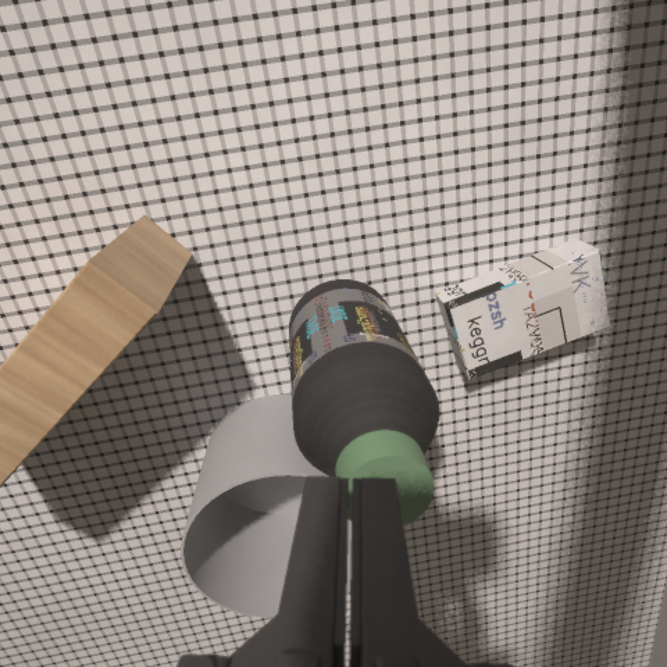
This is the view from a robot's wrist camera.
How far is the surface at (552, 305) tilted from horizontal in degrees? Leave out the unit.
0
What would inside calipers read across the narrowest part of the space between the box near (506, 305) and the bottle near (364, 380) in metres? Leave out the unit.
0.026
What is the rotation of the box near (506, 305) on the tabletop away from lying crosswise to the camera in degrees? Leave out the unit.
21
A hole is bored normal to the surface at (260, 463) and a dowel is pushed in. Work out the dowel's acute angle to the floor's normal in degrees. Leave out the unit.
88
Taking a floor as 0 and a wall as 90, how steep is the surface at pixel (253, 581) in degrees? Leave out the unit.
88
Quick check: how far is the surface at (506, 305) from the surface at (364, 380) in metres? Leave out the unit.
0.110
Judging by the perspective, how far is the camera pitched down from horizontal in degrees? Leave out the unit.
65
